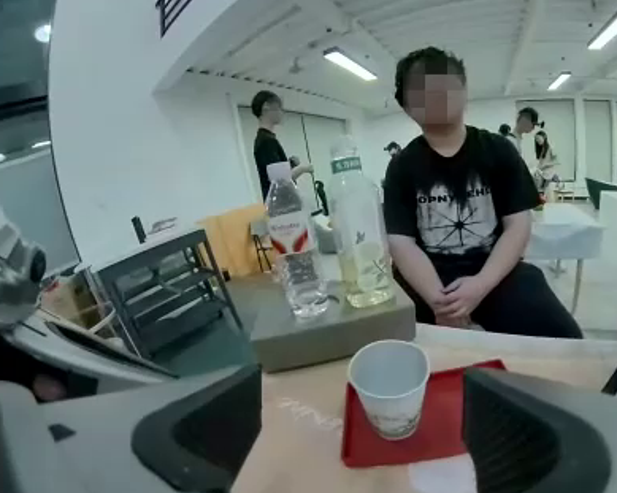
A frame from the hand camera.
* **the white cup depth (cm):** 21.9
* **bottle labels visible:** Yes
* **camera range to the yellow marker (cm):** Can't see any yellow marker
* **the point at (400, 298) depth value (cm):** 32.6
